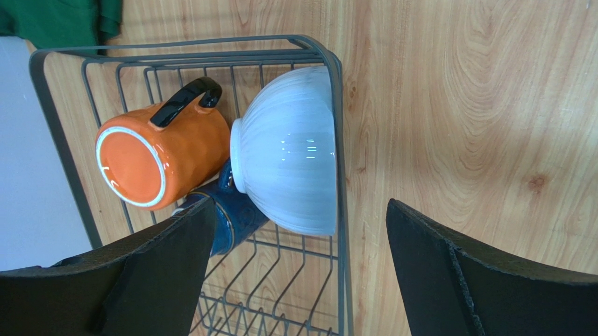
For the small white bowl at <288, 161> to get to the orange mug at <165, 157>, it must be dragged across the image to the left.
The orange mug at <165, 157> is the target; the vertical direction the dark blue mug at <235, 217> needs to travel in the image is up.
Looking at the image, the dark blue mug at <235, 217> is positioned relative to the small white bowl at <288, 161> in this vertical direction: down.
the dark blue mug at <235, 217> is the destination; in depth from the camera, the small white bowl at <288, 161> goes farther
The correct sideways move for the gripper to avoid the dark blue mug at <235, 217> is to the right.
